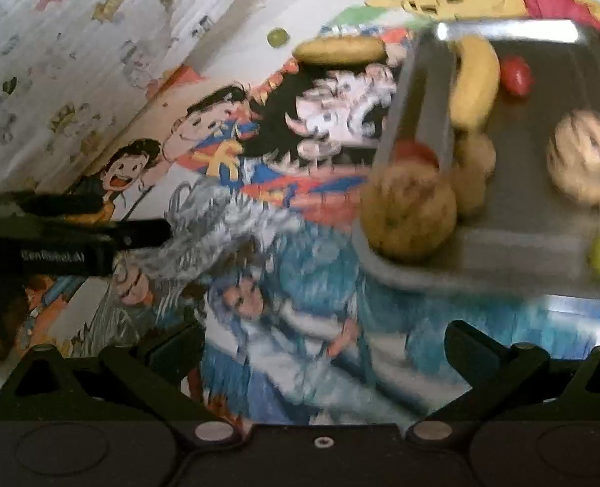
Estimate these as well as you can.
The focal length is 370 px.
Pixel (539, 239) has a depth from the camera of 18.2 centimetres.
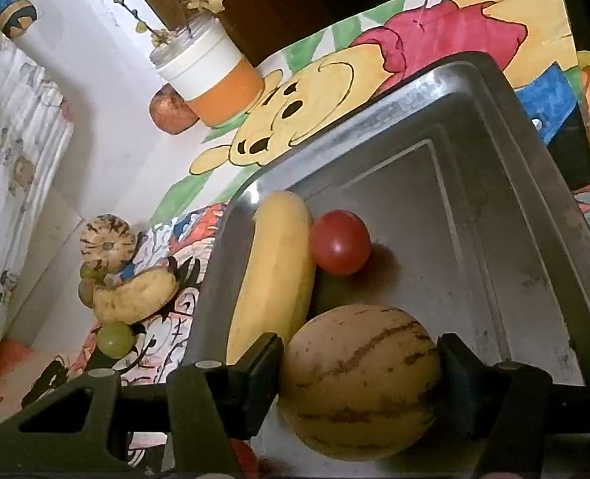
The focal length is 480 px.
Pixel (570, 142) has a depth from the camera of 17.9 centimetres.
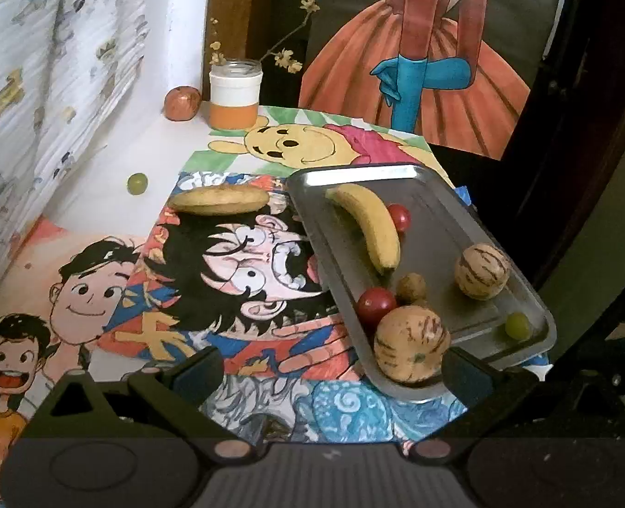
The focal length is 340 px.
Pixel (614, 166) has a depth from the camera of 54.3 centimetres.
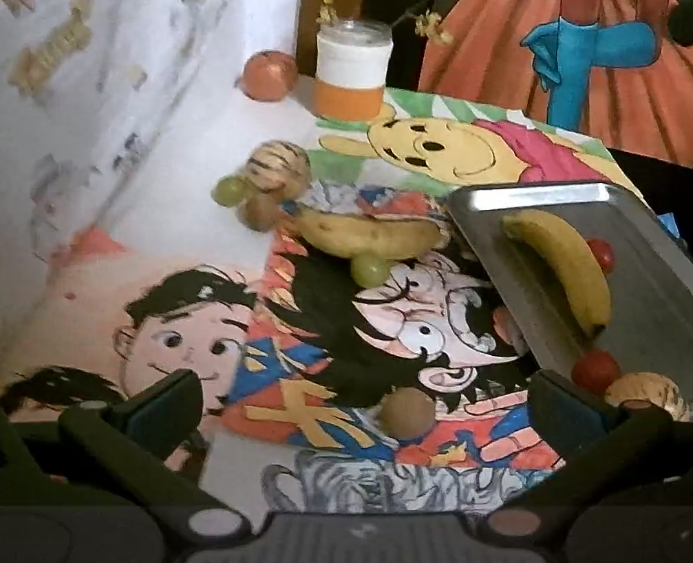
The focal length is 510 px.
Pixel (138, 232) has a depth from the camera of 34.7 centimetres.
